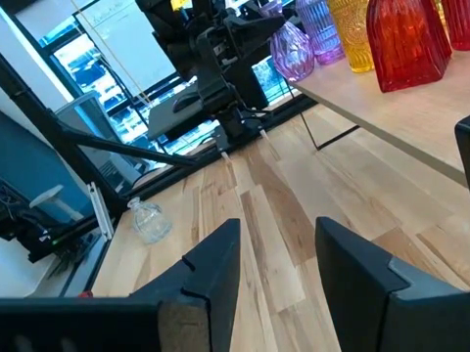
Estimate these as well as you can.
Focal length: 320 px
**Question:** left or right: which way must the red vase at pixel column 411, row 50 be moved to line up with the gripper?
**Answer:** Left.

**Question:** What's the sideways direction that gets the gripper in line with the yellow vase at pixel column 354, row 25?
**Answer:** Right.

